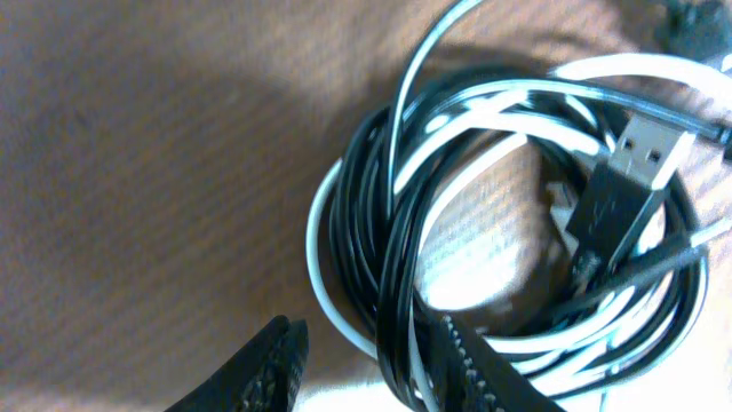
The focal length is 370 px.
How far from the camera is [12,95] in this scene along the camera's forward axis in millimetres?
92

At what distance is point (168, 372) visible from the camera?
0.10 meters

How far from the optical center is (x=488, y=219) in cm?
11.0

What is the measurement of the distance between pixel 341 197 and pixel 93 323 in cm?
7.5

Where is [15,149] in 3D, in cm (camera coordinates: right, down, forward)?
(-8.9, -1.4, 9.2)

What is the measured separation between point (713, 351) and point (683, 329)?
4.8cm

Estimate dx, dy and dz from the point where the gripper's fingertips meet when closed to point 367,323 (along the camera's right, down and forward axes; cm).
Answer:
(0.1, -0.3, 0.1)

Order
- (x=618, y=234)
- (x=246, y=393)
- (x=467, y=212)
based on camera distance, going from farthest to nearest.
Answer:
(x=467, y=212)
(x=618, y=234)
(x=246, y=393)

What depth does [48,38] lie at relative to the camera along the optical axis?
92mm

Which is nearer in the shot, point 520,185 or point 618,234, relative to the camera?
point 618,234

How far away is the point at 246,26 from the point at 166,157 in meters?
0.04

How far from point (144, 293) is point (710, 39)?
17.2 cm

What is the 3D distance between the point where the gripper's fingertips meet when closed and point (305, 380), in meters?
0.03

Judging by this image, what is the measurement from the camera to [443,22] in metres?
0.10

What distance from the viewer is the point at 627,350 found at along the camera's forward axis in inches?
3.84

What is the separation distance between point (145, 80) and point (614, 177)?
0.388 ft

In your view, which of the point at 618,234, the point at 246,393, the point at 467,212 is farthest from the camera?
the point at 467,212

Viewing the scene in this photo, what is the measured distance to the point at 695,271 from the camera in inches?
3.64

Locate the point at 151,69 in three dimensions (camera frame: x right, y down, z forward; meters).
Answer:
(-0.056, -0.036, 0.095)

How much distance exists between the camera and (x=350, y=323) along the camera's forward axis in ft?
0.34

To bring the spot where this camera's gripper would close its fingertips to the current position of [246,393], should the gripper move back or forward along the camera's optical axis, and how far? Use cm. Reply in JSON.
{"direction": "back", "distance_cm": 3.2}

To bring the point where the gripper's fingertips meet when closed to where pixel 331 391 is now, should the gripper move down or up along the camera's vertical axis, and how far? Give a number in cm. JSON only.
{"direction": "down", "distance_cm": 2.0}

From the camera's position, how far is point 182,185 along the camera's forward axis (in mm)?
98

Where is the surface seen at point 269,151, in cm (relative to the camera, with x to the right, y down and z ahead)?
(-2.7, -1.5, 10.1)
